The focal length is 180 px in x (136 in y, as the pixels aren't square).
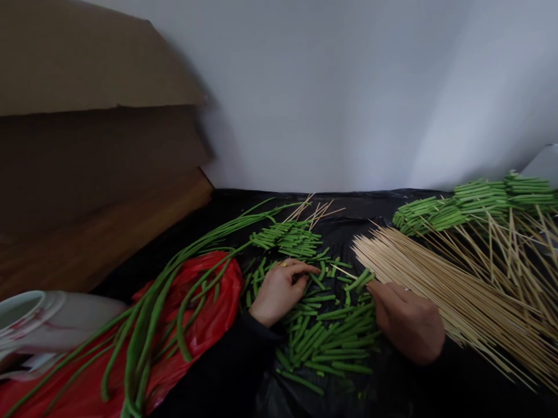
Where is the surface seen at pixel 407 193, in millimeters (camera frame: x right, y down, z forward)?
(413, -68, 515)

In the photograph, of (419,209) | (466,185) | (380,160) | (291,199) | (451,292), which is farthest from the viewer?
(291,199)

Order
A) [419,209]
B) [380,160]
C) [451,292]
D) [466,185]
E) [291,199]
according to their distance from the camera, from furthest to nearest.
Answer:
[291,199] → [380,160] → [419,209] → [466,185] → [451,292]

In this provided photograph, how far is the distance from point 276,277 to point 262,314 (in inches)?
2.38

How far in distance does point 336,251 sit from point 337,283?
0.092m

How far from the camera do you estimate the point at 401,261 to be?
31.5 cm

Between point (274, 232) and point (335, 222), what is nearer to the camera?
point (274, 232)

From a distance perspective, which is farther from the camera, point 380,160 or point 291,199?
point 291,199

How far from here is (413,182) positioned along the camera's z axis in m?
0.487

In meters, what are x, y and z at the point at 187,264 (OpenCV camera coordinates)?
(-0.187, 0.157, 0.437)

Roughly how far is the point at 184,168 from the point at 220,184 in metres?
0.139

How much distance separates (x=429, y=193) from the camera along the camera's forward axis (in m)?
0.489

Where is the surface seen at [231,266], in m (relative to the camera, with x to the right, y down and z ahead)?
(-0.087, 0.147, 0.376)

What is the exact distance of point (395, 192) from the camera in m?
0.528

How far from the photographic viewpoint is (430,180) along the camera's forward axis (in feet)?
1.530

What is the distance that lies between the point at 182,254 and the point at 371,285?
1.340 feet

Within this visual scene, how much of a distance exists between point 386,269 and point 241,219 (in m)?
0.409

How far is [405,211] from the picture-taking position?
361 mm

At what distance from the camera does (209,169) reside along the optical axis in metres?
0.660

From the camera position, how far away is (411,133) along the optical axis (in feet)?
1.298

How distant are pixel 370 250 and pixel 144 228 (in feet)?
1.691

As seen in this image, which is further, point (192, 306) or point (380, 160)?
point (380, 160)

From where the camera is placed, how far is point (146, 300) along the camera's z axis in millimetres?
361
